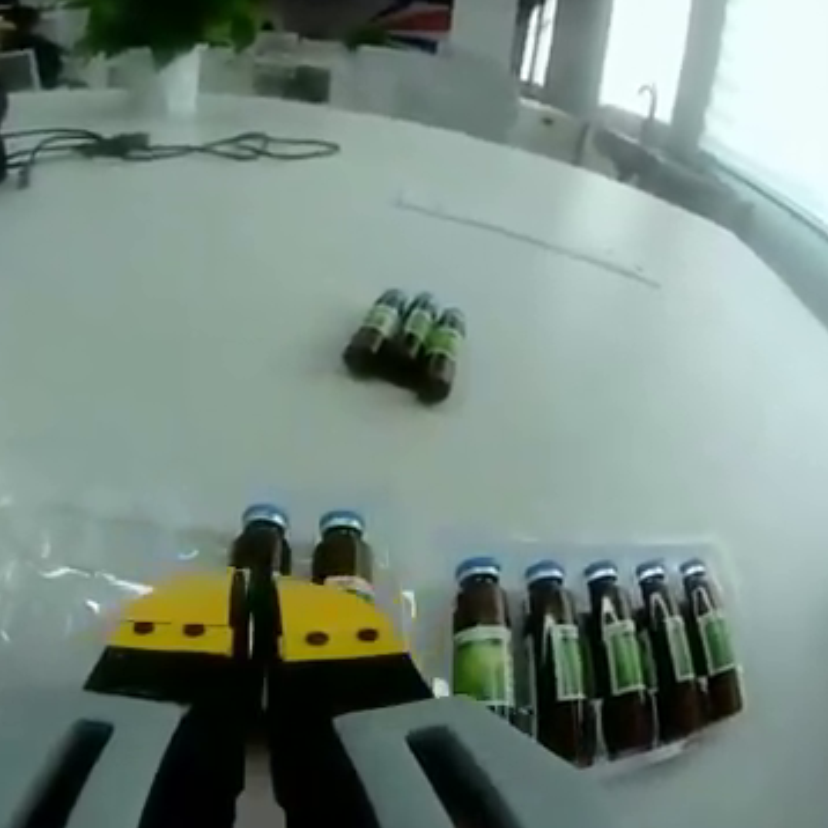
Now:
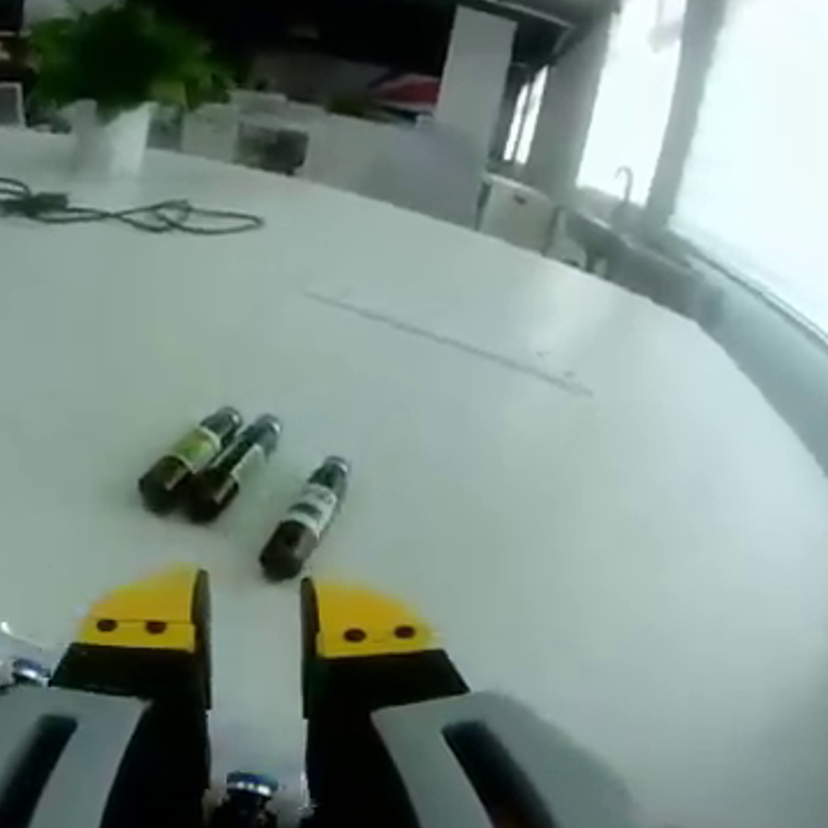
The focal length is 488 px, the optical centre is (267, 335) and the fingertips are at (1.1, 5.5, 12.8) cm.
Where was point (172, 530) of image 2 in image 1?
[375, 392]
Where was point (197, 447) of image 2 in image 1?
[384, 318]
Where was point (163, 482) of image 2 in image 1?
[369, 347]
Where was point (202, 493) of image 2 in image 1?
[398, 353]
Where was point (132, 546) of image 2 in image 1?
[346, 414]
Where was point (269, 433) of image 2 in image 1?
[429, 304]
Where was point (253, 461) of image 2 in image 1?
[426, 323]
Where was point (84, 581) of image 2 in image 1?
[307, 458]
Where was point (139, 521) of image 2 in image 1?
[348, 390]
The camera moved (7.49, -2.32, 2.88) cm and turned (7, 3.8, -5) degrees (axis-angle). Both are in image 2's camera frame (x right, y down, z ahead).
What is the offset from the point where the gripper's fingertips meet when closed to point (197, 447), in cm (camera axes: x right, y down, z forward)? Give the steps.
Same point in image 1: (384, 318)
Lens distortion: small
Without the rotation = (384, 318) rotated by (-7, -3.8, 5) degrees = (349, 386)
Shift in x = 349 - 197 = 152 px
Pixels from centre = 349 - 267 = 82 px
Depth = (focal length * move right - pixels from centre * move ahead) / shift = (488 * 7.49 - 82 * 2.88) / 152 = (3655.12 - 236.16) / 152 = 3418.96 / 152 = 22.5 cm
Right of the camera: about -3.3 cm
Down from the camera: about 5.3 cm
From the fingertips = (right, down, depth) - fingertips = (-3.3, 5.3, 22.5) - (1.1, 5.5, 12.8) = (-4.4, -0.2, 9.7) cm
If I closed now, would that point be between the fingertips? no
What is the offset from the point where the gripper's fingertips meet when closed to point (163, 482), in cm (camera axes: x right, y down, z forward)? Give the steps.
Same point in image 1: (369, 347)
Lens distortion: small
Without the rotation = (369, 347) rotated by (-7, -3.8, 5) degrees = (333, 414)
Shift in x = 333 - 163 = 170 px
Pixels from centre = 333 - 267 = 66 px
Depth = (focal length * move right - pixels from centre * move ahead) / shift = (488 * 7.49 - 66 * 2.88) / 170 = (3655.12 - 190.08) / 170 = 3465.04 / 170 = 20.4 cm
Right of the camera: about -4.6 cm
Down from the camera: about 6.4 cm
From the fingertips = (right, down, depth) - fingertips = (-4.6, 6.4, 20.4) - (1.1, 5.5, 12.8) = (-5.7, 0.9, 7.6) cm
If I closed now, would that point be between the fingertips? no
